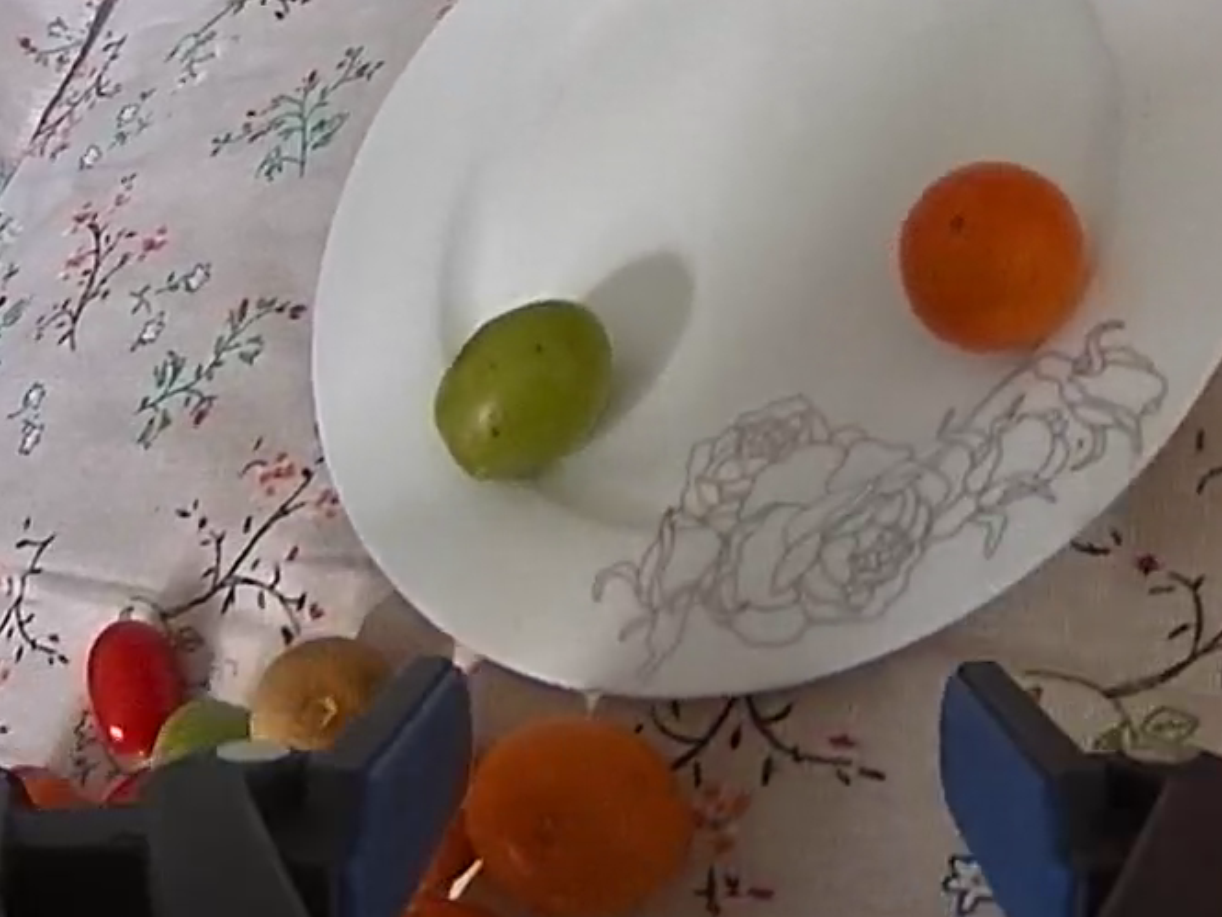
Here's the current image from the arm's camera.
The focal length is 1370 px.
If the photo were flipped upside down, which of the small orange located at (579, 820) or the green fruit located at (528, 388) would end up nearer the bottom edge?
Answer:
the green fruit
In a smallest-to-largest lineup, would putting the white plate located at (680, 114) before the small orange located at (579, 820) be a mistake?
Answer:
yes
